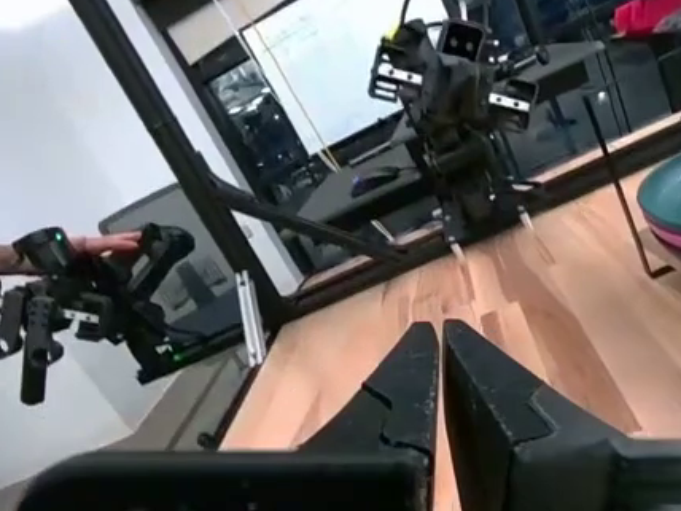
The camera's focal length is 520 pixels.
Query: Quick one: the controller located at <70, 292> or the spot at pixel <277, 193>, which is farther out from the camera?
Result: The spot at pixel <277, 193>
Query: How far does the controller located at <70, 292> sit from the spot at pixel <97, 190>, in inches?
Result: 86.5 in
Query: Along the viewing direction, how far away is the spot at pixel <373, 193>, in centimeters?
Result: 113.7 cm
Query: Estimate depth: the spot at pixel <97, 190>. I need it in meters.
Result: 2.818 m
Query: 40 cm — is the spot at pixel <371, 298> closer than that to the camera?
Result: No
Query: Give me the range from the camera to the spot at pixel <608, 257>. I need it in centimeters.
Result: 53.1 cm
